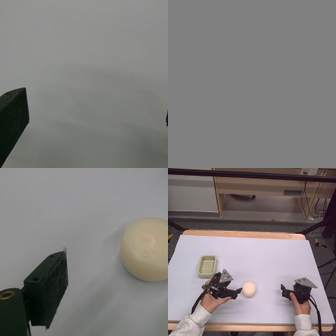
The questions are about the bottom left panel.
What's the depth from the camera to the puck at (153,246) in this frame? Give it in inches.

~5.4 in

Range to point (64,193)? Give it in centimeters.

~24.5 cm

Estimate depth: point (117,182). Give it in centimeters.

~24.7 cm

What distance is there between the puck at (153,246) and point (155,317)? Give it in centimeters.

~6.7 cm

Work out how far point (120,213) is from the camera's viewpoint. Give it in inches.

~8.3 in

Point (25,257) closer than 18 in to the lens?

yep

